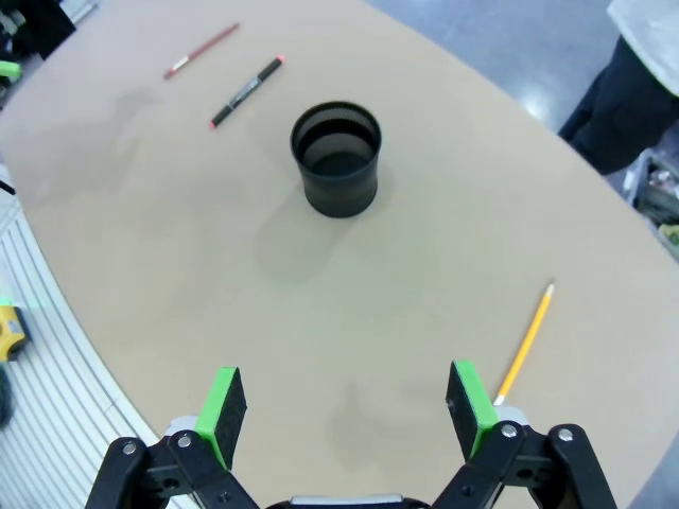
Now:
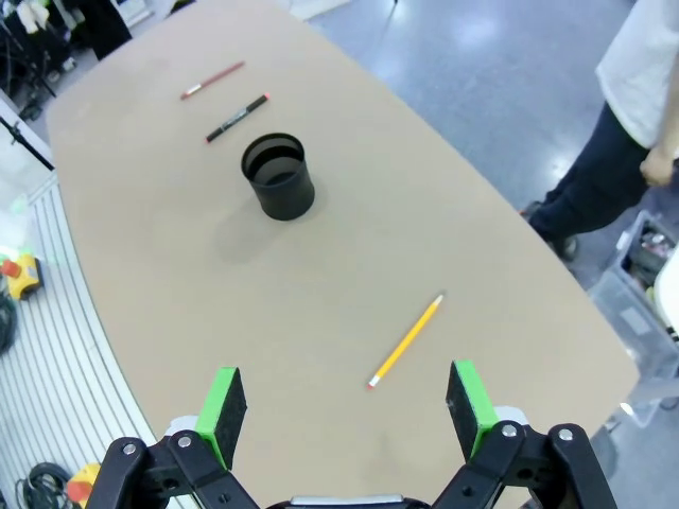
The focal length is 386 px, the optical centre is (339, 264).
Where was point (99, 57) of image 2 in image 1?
[45, 57]
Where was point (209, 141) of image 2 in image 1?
[216, 125]
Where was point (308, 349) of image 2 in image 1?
[413, 378]
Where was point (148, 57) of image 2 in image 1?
[110, 37]
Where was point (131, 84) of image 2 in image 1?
[94, 71]
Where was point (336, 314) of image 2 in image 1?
[440, 328]
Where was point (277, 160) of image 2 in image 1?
[327, 138]
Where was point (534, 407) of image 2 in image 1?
[646, 387]
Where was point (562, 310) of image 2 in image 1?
[658, 278]
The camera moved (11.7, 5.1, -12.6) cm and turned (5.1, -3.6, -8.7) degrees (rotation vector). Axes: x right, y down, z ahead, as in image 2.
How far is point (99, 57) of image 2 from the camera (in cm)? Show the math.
Match in image 1: (45, 57)
Lens distortion: too large to triangulate
Depth ≈ 153.8 cm
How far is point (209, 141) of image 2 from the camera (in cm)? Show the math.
Match in image 1: (216, 125)
Lens distortion: too large to triangulate
Depth ≈ 60.1 cm
